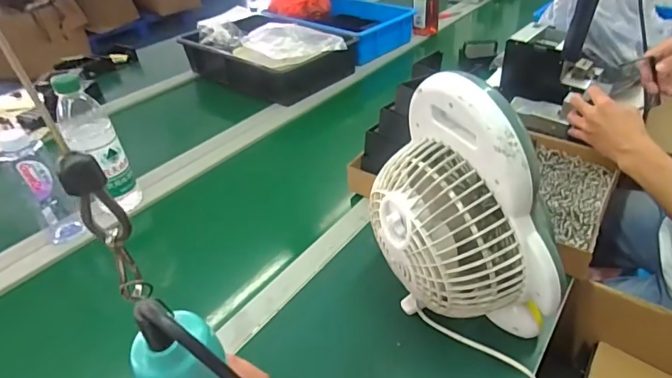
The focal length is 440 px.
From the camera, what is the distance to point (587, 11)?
734 mm

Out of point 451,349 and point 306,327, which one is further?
point 306,327

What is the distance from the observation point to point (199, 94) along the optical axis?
133.7 cm

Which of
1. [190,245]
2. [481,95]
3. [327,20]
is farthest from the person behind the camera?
[327,20]

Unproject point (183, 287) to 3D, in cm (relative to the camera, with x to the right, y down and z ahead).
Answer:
(-29.8, 19.6, 93.7)

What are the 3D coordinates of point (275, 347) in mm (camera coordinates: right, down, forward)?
(-66, 182, 524)

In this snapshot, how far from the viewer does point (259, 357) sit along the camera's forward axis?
512 mm

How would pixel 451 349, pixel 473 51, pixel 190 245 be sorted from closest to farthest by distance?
pixel 451 349 < pixel 190 245 < pixel 473 51

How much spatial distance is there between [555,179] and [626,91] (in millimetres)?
376

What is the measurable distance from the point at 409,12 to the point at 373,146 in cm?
77.5

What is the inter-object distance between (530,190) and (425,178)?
0.330 feet

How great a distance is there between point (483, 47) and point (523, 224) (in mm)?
870

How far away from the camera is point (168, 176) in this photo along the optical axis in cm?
84.0

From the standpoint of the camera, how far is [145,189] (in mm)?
806

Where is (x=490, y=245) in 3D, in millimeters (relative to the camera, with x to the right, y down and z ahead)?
(145, 53, 399)

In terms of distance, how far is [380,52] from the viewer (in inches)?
47.95

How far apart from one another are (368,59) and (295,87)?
27.2cm

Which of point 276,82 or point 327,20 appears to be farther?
point 327,20

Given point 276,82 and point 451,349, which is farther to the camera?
point 276,82

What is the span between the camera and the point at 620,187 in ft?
3.042

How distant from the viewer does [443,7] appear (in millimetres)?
1764

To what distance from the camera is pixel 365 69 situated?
1186 millimetres
